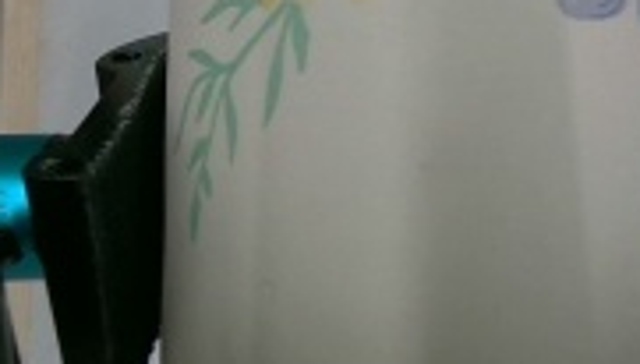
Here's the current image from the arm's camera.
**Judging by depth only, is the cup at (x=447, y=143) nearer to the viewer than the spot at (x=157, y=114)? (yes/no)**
yes

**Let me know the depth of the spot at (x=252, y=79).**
7.2 cm

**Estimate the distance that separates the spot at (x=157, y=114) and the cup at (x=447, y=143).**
3.9 cm

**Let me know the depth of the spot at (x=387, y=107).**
6.6 cm

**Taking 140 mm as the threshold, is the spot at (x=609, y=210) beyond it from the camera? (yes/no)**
no

